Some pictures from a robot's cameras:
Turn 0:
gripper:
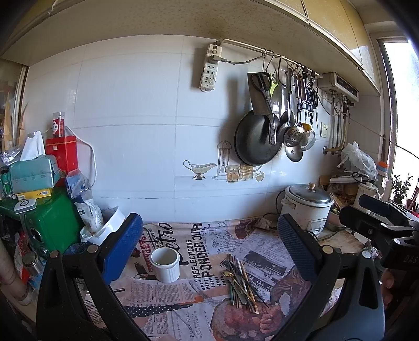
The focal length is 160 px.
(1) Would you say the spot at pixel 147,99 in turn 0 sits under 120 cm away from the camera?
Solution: Yes.
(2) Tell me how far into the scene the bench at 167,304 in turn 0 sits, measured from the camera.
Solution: About 32.5 cm.
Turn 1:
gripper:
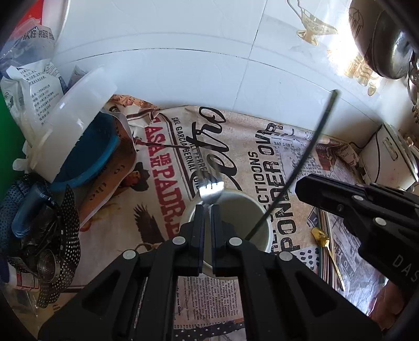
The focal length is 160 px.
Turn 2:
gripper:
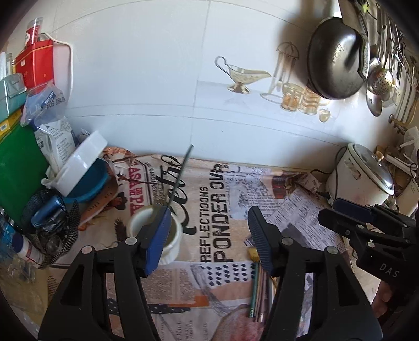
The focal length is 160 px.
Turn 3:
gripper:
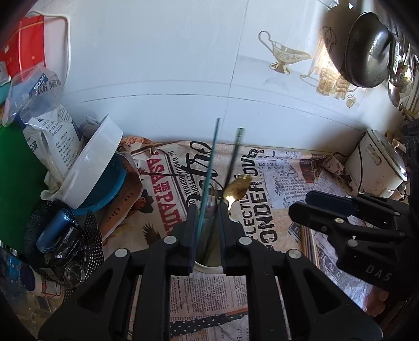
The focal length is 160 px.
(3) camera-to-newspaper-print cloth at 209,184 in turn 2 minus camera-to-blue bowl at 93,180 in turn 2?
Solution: 13.6 cm.
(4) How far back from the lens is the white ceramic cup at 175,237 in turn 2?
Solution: Estimated at 23.6 cm.
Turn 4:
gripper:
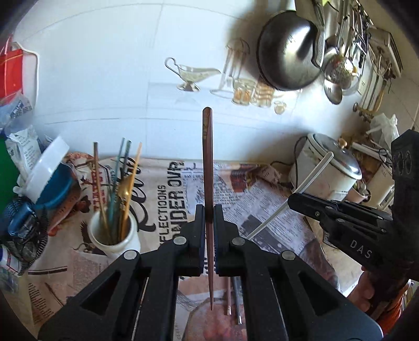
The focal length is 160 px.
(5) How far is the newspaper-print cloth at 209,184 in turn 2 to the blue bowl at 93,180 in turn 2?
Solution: roughly 32.3 cm
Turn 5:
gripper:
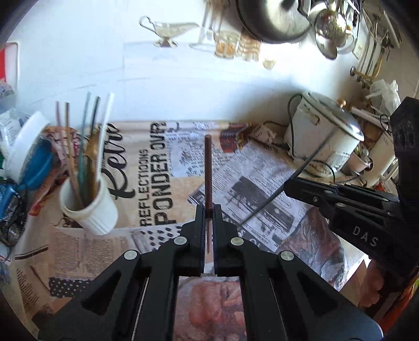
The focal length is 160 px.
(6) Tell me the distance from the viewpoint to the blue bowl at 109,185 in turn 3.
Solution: About 27.0 cm.
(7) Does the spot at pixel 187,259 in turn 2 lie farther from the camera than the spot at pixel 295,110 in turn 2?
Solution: No.
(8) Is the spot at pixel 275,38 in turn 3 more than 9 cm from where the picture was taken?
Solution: Yes.
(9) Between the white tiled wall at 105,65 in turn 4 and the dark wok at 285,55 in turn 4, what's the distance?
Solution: 41.2 cm or so.
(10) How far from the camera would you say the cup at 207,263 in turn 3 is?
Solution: Looks like 17.8 cm.
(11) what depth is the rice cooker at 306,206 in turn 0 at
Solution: About 57.5 cm from the camera.
